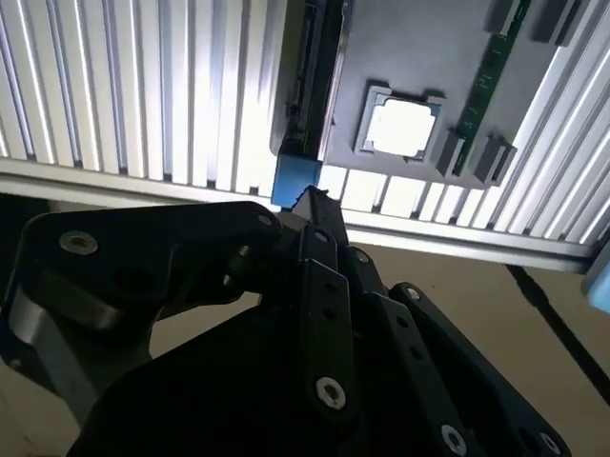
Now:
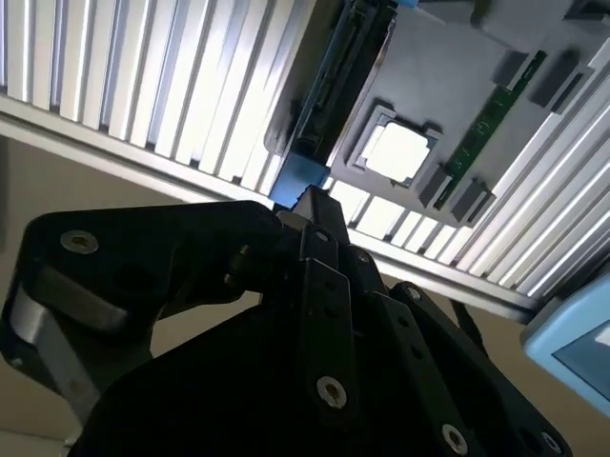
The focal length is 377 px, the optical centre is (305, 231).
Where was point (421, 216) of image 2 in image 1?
[444, 185]
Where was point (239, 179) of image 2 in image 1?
[256, 189]
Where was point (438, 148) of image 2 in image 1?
[444, 113]
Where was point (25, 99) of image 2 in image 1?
[51, 161]
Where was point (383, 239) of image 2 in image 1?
[410, 217]
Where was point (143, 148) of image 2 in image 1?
[161, 180]
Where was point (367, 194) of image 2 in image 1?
[383, 176]
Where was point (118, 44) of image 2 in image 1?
[117, 91]
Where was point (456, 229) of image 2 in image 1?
[484, 191]
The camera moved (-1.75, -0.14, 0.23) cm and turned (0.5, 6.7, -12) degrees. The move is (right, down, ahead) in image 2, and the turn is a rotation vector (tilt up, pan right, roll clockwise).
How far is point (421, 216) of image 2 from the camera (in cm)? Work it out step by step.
Match in image 1: (444, 185)
Lens distortion: small
Corrected for the turn = (444, 185) rotated by (-0.5, -6.7, 12) degrees = (402, 214)
Shift in x = 402 - 421 = -19 px
Pixels from centre = 402 - 305 = 97 px
Depth = (focal length · move right - pixels from centre · move ahead) / shift = (377 · (-1.75) - 97 · 0.23) / (-19) = (-659.75 - 22.31) / (-19) = -682.06 / (-19) = 35.9 cm
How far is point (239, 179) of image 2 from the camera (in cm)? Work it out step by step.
Match in image 1: (256, 189)
Lens distortion: small
Corrected for the turn = (256, 189) rotated by (-0.5, -6.7, 12) degrees = (220, 177)
Shift in x = 220 - 239 = -19 px
Pixels from centre = 220 - 305 = -85 px
Depth = (focal length · move right - pixels from centre · move ahead) / shift = (377 · (-1.75) - (-85) · 0.23) / (-19) = (-659.75 - (-19.55)) / (-19) = -640.2 / (-19) = 33.7 cm
